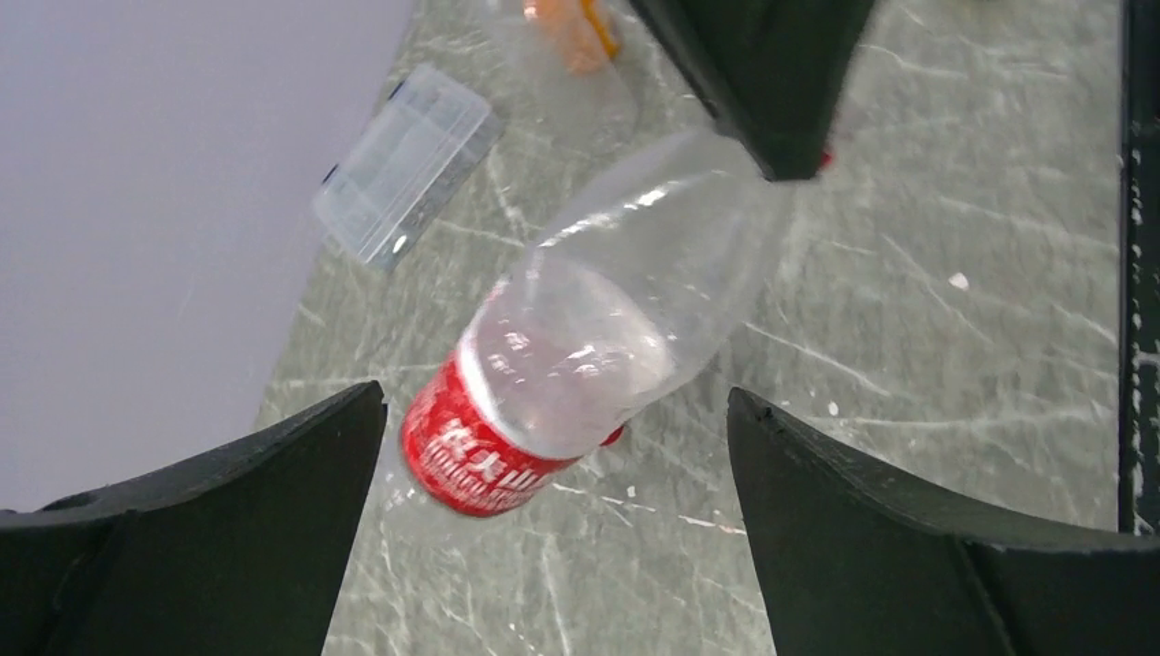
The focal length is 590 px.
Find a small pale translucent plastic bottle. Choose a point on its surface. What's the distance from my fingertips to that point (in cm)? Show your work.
Where the fingertips would meet: at (554, 401), depth ≈ 14.9 cm
Small pale translucent plastic bottle: at (610, 315), depth ≈ 16.7 cm
Forward = object depth − fingertip depth = 16.7 − 14.9 = 1.8 cm
Right of the fingertips ≈ 1.5 cm
Down from the fingertips ≈ -2.2 cm
Total distance = √(forward² + right² + down²) = √(1.8² + 1.5² + (-2.2)²) = 3.2 cm
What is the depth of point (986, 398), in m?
0.33
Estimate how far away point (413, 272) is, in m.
0.59
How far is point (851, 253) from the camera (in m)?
0.39
